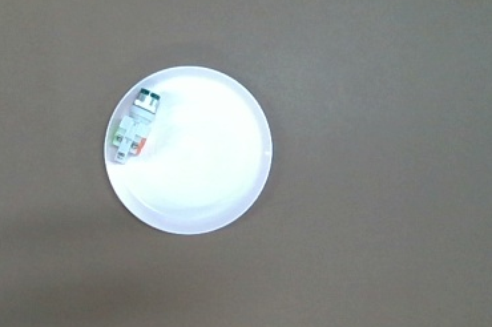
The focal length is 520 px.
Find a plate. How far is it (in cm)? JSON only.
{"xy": [201, 169], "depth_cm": 58.2}
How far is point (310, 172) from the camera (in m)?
0.580
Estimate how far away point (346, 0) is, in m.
0.555
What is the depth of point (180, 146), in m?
0.580
